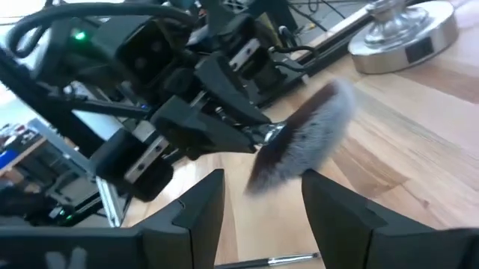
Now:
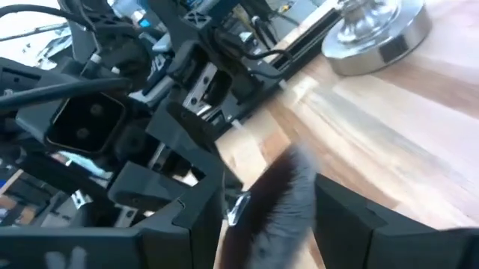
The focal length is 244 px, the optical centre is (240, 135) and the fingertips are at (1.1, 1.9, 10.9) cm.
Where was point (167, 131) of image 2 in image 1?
[212, 77]
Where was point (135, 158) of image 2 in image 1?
[180, 95]
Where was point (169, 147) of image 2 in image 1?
[210, 93]
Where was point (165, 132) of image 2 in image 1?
[210, 78]
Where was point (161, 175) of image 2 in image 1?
[200, 113]
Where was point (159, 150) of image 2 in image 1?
[199, 97]
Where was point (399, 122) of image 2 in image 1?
[416, 112]
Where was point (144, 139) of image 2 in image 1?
[189, 82]
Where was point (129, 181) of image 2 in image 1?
[171, 111]
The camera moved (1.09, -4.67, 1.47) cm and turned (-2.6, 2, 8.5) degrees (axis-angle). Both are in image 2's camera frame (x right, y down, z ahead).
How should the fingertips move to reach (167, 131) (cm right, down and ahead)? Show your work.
Same point in image 1: (212, 77)
Lens distortion: small
Corrected for the turn = (212, 77) rotated by (2.6, -2, -8.5) degrees = (194, 70)
Parallax in y = 70 - 131 = -61 px
Pixels from centre = 70 - 135 = -65 px
Depth = (focal length * move down - pixels from centre * move ahead) / parallax = (244 * (-4.67) - (-65) * 1.47) / (-61) = (-1139.48 - (-95.55)) / (-61) = -1043.93 / (-61) = 17.1 cm
Right of the camera = (x - centre x) * depth / focal length = (167 - 240) * 17.1 / 244 = -5.1 cm
Down from the camera = (y - centre y) * depth / focal length = (131 - 135) * 17.1 / 244 = -0.3 cm
From the fingertips = (right, down, depth) - fingertips = (-5.1, -0.3, 17.1) - (1.1, 1.9, 10.9) = (-6.2, -2.2, 6.2) cm
Would the fingertips close on that exact spot? no
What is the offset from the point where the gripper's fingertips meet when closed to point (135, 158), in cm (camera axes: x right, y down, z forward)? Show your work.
Same point in image 1: (180, 95)
Lens distortion: small
Corrected for the turn = (180, 95) rotated by (2.6, -2, -8.5) degrees = (164, 93)
Parallax in y = 93 - 158 = -65 px
Pixels from centre = 93 - 135 = -42 px
Depth = (focal length * move down - pixels from centre * move ahead) / parallax = (244 * (-4.67) - (-42) * 1.47) / (-65) = (-1139.48 - (-61.74)) / (-65) = -1077.74 / (-65) = 16.6 cm
Right of the camera = (x - centre x) * depth / focal length = (135 - 240) * 16.6 / 244 = -7.1 cm
Down from the camera = (y - centre y) * depth / focal length = (158 - 135) * 16.6 / 244 = 1.6 cm
From the fingertips = (right, down, depth) - fingertips = (-7.1, 1.6, 16.6) - (1.1, 1.9, 10.9) = (-8.2, -0.3, 5.7) cm
Would the fingertips close on that exact spot? no
